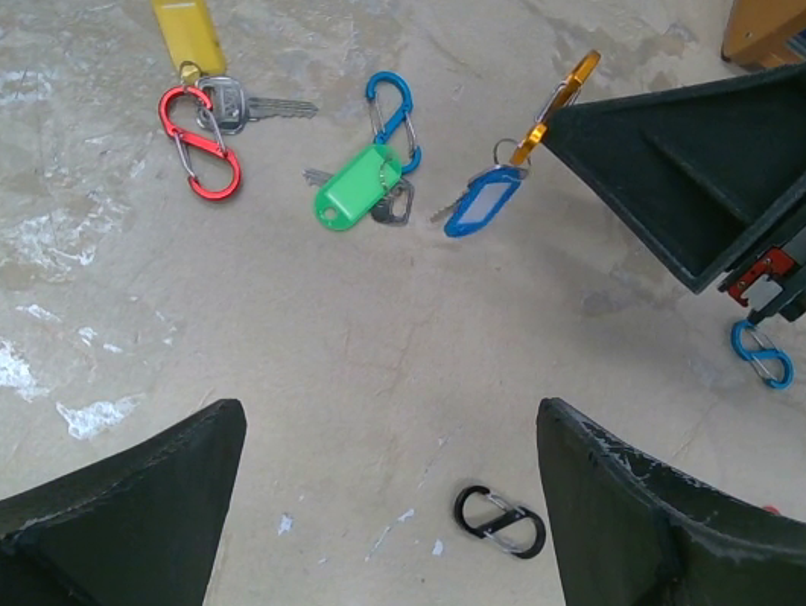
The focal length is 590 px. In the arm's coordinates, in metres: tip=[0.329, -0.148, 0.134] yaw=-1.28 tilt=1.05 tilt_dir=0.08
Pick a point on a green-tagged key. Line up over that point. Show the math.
Green-tagged key: pixel (344, 200)
Where the gripper would land: (304, 419)
Gap right in the image ≈ 0.013 m
Gap up in the image ≈ 0.098 m
Image right, in the arm's axes = (cos(yaw), sin(yaw)) = (cos(-1.28), sin(-1.28)) = (0.287, -0.958)
Image up, in the arm's axes = (-sin(yaw), cos(yaw)) = (0.958, 0.287)
Move = gap right * image right + gap up * image up = 0.013 * (0.287, -0.958) + 0.098 * (0.958, 0.287) = (0.098, 0.016) m
Goal = tip + move = (0.329, -0.148) + (0.098, 0.016) = (0.427, -0.132) m
Distance to move = sqrt(0.098^2 + 0.016^2) = 0.099 m
Lined up before moving (within 0.02 m)? 0.099 >= 0.02, so no
